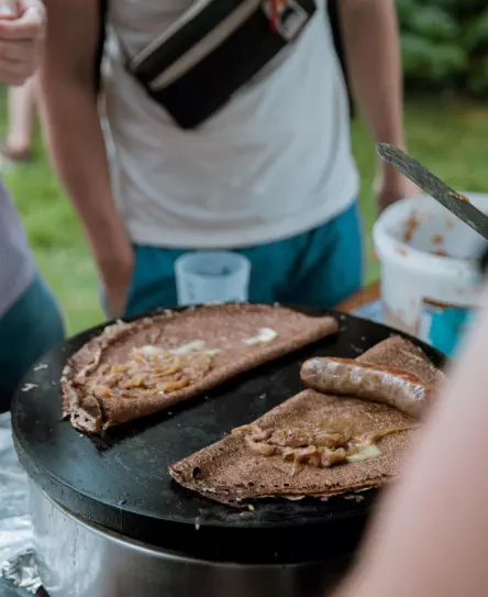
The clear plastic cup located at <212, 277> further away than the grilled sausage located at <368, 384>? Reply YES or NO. YES
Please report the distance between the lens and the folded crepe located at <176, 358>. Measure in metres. 1.17 m
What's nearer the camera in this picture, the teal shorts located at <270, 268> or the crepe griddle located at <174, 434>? the crepe griddle
